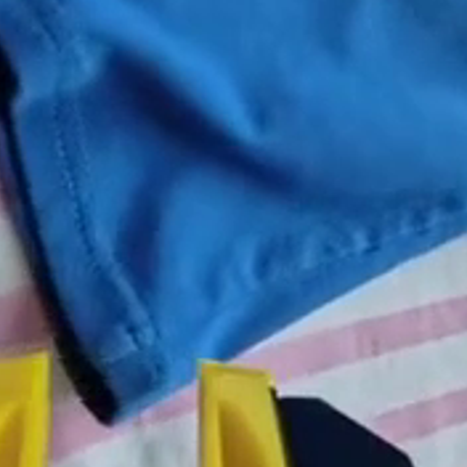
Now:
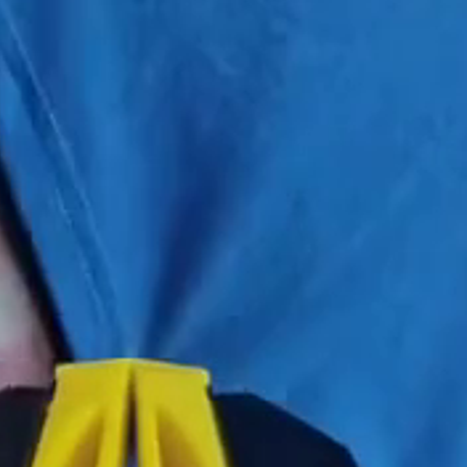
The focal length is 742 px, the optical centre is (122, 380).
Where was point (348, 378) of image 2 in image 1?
out of view
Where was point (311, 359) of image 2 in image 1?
out of view
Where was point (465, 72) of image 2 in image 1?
out of view
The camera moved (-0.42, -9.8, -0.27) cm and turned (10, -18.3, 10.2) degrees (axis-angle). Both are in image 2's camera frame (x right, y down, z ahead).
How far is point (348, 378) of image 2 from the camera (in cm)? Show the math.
In image 1: out of view, so can't triangulate
Depth ~ 18.8 cm
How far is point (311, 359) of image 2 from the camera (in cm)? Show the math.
In image 1: out of view, so can't triangulate
Depth ~ 18.7 cm
